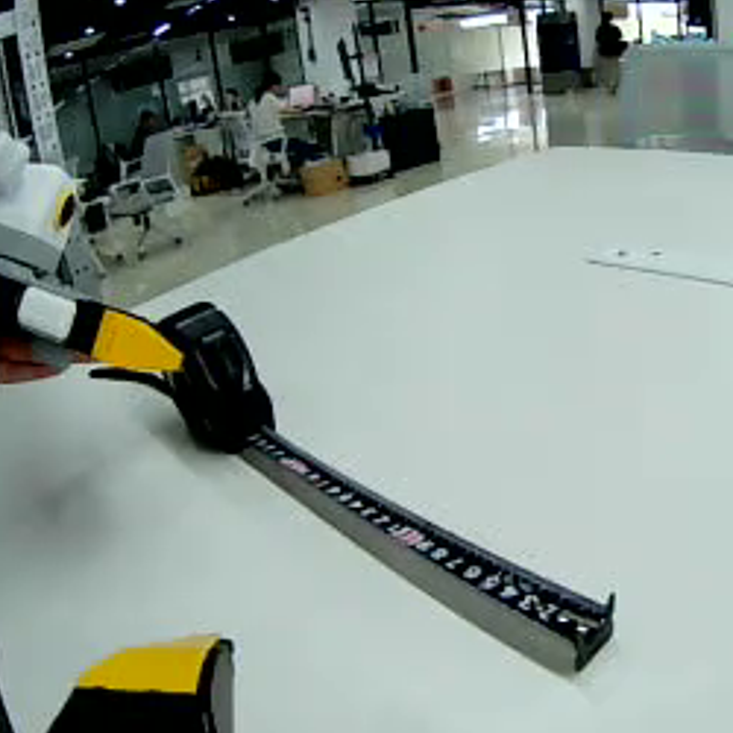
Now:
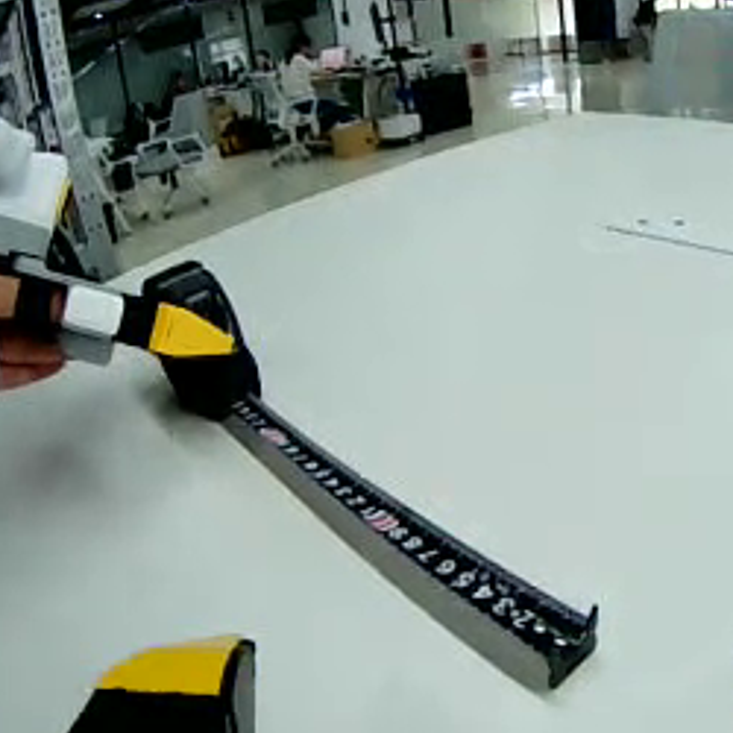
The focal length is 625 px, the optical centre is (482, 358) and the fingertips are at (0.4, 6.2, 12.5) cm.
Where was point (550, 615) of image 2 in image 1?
[572, 606]
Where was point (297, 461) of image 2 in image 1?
[319, 487]
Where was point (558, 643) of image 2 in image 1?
[580, 630]
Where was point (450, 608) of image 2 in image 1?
[478, 607]
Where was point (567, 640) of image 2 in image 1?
[589, 626]
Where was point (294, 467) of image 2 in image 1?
[317, 492]
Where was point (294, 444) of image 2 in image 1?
[315, 471]
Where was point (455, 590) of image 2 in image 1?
[483, 591]
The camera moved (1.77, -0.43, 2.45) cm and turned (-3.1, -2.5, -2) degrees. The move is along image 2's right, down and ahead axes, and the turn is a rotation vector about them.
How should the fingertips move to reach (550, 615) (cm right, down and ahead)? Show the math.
In image 1: (572, 606)
Lens distortion: noticeable, but triangulation still works here
With the camera's turn undone = (572, 606) rotated by (3.1, 2.5, 2) degrees = (590, 573)
Disparity in y = 573 - 615 = -42 px
Pixels from centre = 573 - 358 = 215 px
Depth = (focal length * move down - pixels from centre * move ahead) / disparity = (625 * (-0.43) - 215 * 2.45) / (-42) = (-268.75 - 526.75) / (-42) = -795.5 / (-42) = 18.9 cm
Right of the camera: about 2.2 cm
Down from the camera: about 8.4 cm
Offset = (right, down, depth) - fingertips = (2.2, 8.4, 18.9) - (0.4, 6.2, 12.5) = (1.8, 2.2, 6.4) cm
Between the fingers? no
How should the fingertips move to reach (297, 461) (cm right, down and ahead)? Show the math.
In image 1: (319, 487)
Lens distortion: small
With the camera's turn undone = (319, 487) rotated by (3.1, 2.5, 2) degrees = (345, 446)
Disparity in x = 345 - 297 = 48 px
Pixels from centre = 345 - 482 = -137 px
Depth = (focal length * move right - pixels from centre * move ahead) / disparity = (625 * 1.77 - (-137) * 2.45) / 48 = (1106.25 - (-335.65)) / 48 = 1441.9 / 48 = 30.0 cm
Right of the camera: about -9.2 cm
Down from the camera: about 5.2 cm
Offset = (right, down, depth) - fingertips = (-9.2, 5.2, 30.0) - (0.4, 6.2, 12.5) = (-9.6, -1.0, 17.5) cm
Between the fingers? no
